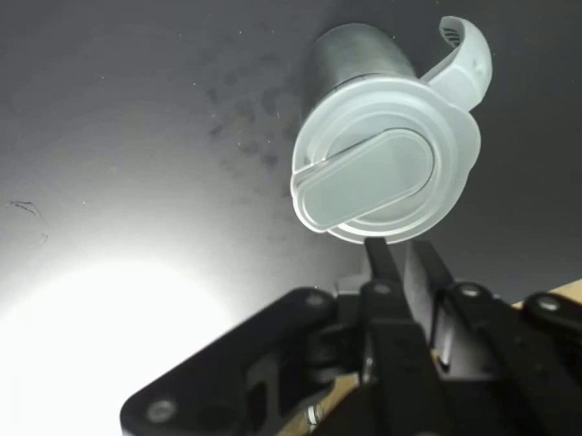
I'd like to know how much farther the point at (x=426, y=57) is than the handle at (x=467, y=68) from where the camera is. Tell me briefly.
Answer: Something like 0.204 m.
Does the point at (x=520, y=110) lie beyond 0.7 m of the camera? (Y/N)
Answer: N
What is the distance between the camera and the broad round lid at (x=384, y=162)? Tell me briefly.
Answer: Estimated at 0.225 m.
How far apart, point to point, are the handle at (x=467, y=68) and the broad round lid at (x=384, y=162)? Tell me briefly.
Answer: About 0.062 m, straight-line.
Which one is more in the foreground, the point at (x=448, y=236) or the point at (x=58, y=400)? Tell me briefly.
Answer: The point at (x=448, y=236) is nearer.
